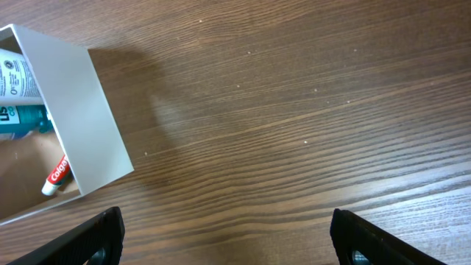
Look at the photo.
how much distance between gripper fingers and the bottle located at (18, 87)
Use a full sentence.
Measured from the fingertips, the bottle located at (18, 87) is 26.7 centimeters away.
